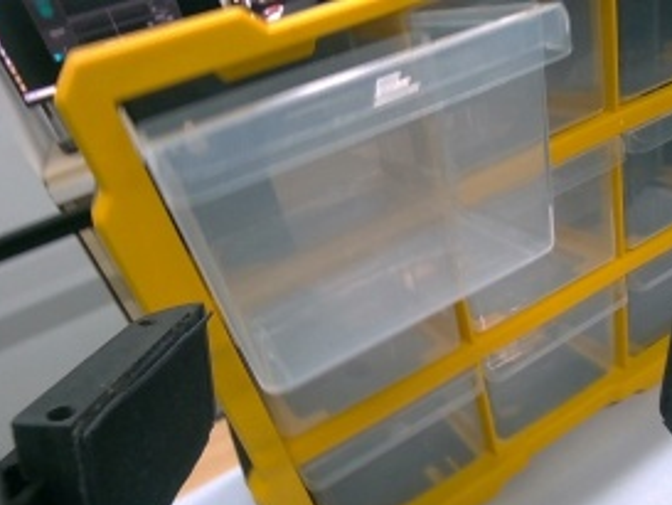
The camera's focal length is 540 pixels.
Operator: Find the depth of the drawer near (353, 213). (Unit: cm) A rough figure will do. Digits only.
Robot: 15
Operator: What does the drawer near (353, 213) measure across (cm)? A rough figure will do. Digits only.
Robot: 11
